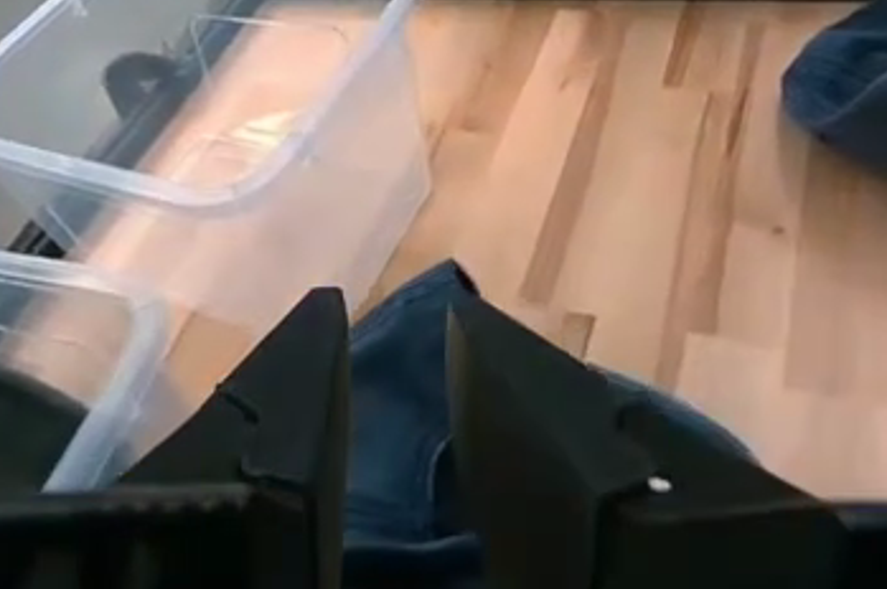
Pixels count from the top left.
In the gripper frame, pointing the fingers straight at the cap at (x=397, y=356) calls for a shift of 19 mm to the right and 141 mm down.
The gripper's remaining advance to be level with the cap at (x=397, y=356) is 222 mm.
